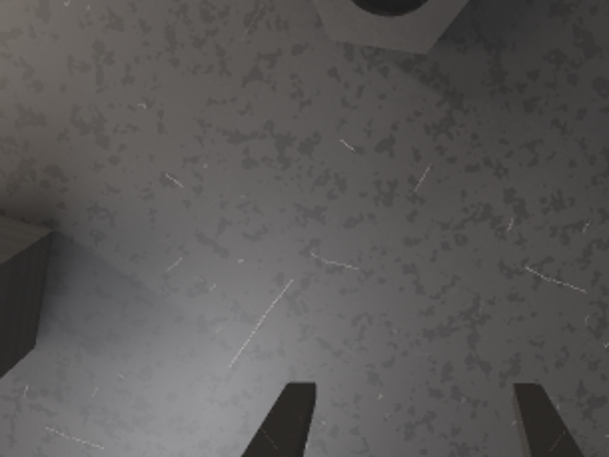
the point at <212, 342> ↔ the point at <2, 60> distance (inches):
3.7
the point at <2, 60> depth (from camera) (inches):
8.1
depth of the point at <136, 46> (inches):
7.8
real distance the point at <374, 212> to the point at <550, 300> (inches):
2.2
true distance the point at <278, 172> to the point at <136, 46> (inches):
1.9
